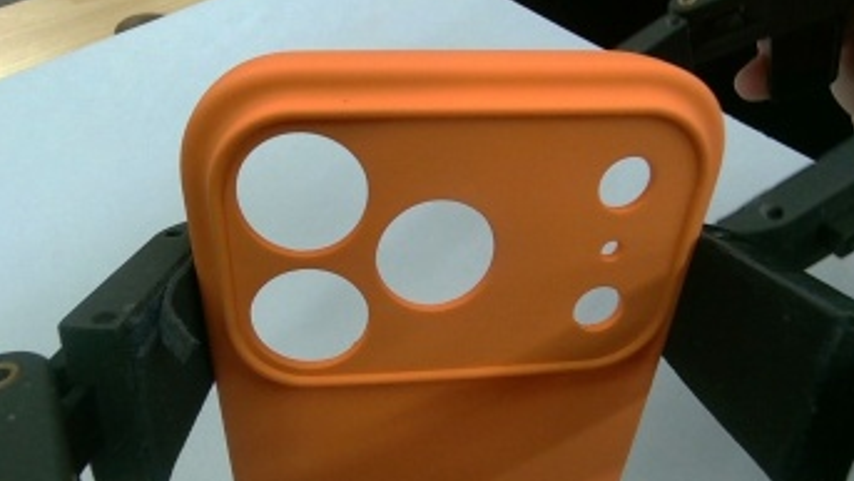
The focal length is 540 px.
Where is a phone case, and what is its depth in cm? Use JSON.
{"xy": [446, 427], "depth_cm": 8.1}
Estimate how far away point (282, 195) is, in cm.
29.6
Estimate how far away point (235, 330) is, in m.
0.073
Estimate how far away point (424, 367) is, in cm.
7.5
